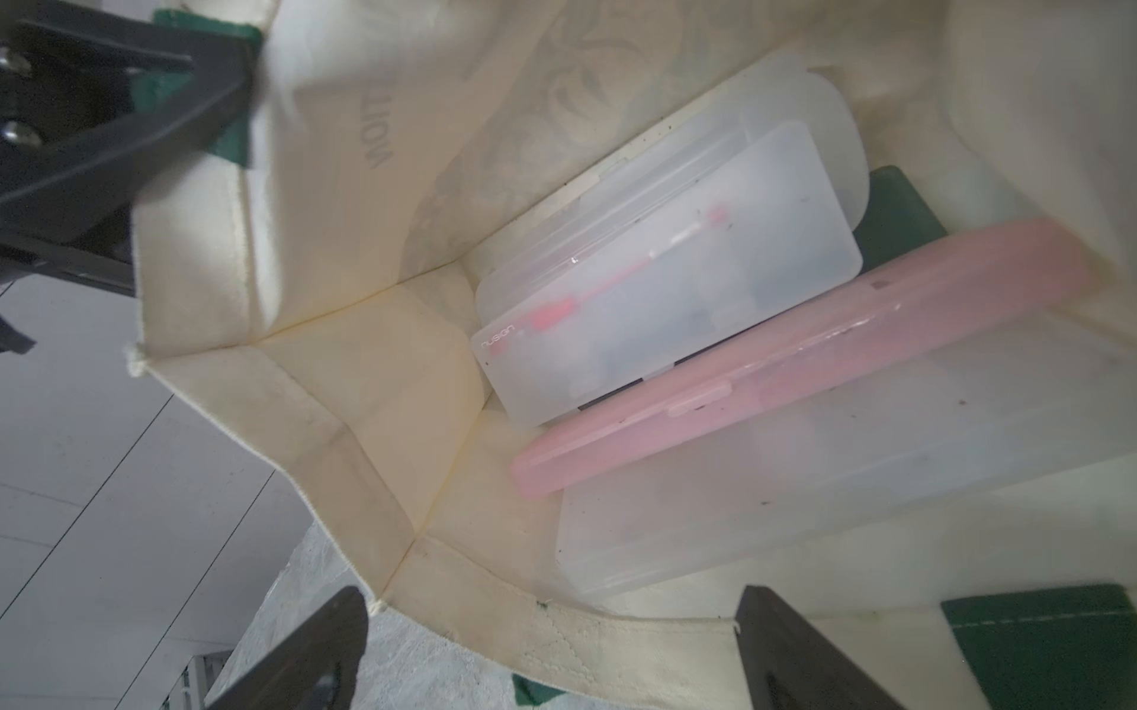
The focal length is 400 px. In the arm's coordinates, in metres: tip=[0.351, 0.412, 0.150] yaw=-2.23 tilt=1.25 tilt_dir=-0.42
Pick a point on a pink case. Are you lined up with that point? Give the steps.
Pink case: at (980, 277)
Where the gripper would land if lowered vertically: (712, 661)
Offset right in the image: about 0.121 m
Offset up in the image: about 0.075 m
Image right, in the arm's axes = (cos(yaw), sin(yaw)) = (cos(-2.23), sin(-2.23)) = (-0.612, -0.790)
Image up, in the arm's axes = (-sin(yaw), cos(yaw)) = (0.790, -0.612)
Move = offset right * image right + offset up * image up = 0.121 * (-0.612, -0.790) + 0.075 * (0.790, -0.612) = (-0.015, -0.141) m
New position = tip + move = (0.351, 0.412) + (-0.015, -0.141) = (0.336, 0.271) m
Distance to move = sqrt((-0.015)^2 + (-0.141)^2) = 0.142 m
Lined up (within 0.02 m)? 0.142 >= 0.02, so no
